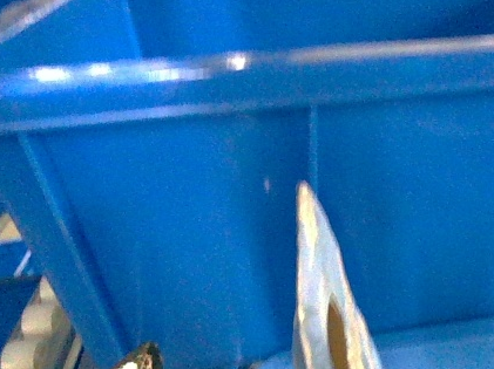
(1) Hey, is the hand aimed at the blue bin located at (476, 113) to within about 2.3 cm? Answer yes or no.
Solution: No.
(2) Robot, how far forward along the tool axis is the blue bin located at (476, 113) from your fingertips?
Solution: About 10.9 cm.
